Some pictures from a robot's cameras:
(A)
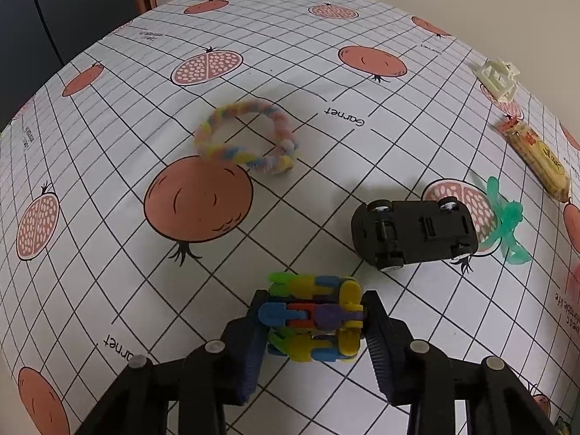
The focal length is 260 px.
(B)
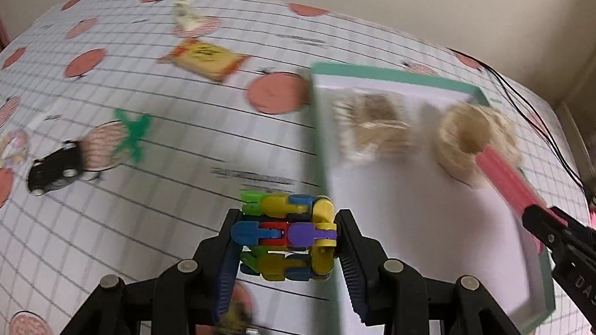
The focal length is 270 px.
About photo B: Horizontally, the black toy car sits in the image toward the left.
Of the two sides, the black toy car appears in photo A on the right.
